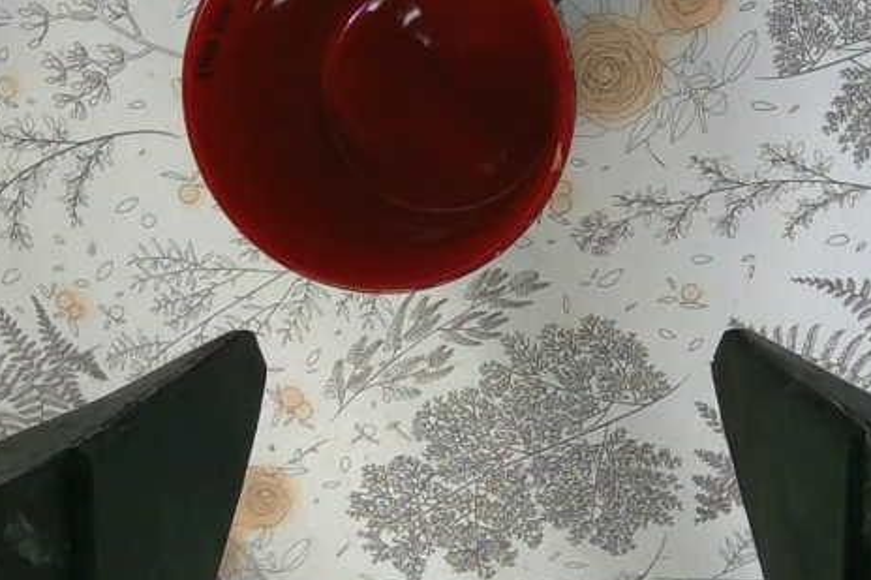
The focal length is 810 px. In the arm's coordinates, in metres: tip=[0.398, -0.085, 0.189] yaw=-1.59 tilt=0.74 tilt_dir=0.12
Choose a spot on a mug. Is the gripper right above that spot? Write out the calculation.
Mug: at (376, 77)
Spot straight below the gripper: (551, 228)
Offset right in the picture ≈ -0.065 m
Offset up in the picture ≈ 0.060 m
Picture right, in the arm's axes = (cos(yaw), sin(yaw)) = (cos(-1.59), sin(-1.59)) = (-0.019, -1.000)
Picture up, in the arm's axes = (-sin(yaw), cos(yaw)) = (1.000, -0.019)
Move = offset right · picture right + offset up · picture up = -0.065 · (-0.019, -1.000) + 0.060 · (1.000, -0.019) = (0.061, 0.064) m
New position = tip + move = (0.398, -0.085) + (0.061, 0.064) = (0.459, -0.021) m
Length of the move = √(0.061² + 0.064²) = 0.088 m
Lined up (within 0.02 m)? 0.088 ≥ 0.02, so no
